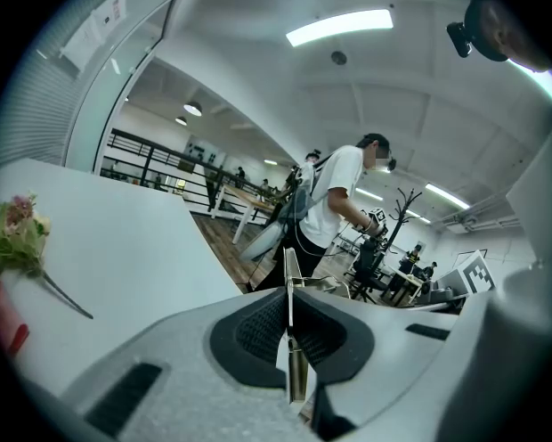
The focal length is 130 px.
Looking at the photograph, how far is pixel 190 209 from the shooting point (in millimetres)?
2220

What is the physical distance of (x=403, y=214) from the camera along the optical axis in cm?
102.1

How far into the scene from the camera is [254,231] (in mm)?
2856

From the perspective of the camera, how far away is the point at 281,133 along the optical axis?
108.49 inches

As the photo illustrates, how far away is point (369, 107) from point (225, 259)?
391.8 cm

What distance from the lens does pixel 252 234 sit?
2623 millimetres

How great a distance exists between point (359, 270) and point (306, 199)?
2.215 m

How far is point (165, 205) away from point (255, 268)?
1.349 metres

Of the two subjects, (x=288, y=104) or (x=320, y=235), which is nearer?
(x=320, y=235)

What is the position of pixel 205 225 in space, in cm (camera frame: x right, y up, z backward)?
(-115.0, -8.1, -205.6)

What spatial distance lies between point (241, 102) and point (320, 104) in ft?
6.771

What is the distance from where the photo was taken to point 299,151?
3.385 m

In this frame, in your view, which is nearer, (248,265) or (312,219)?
(312,219)

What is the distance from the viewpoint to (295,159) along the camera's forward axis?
11.249ft

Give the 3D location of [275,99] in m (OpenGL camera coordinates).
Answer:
(-0.033, 2.519, -2.217)

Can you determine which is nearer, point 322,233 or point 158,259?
point 158,259

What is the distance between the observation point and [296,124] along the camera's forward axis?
2876mm

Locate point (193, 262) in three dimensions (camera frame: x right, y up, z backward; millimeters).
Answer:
(-218, -110, -319)

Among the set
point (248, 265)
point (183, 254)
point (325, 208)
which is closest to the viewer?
point (183, 254)

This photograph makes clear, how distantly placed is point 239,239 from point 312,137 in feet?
11.227

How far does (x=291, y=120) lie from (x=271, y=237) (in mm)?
3235

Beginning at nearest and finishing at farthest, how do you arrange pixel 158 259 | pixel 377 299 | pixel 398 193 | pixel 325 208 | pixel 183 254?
pixel 158 259 → pixel 183 254 → pixel 325 208 → pixel 377 299 → pixel 398 193

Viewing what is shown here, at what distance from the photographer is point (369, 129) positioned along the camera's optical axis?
8.265 feet
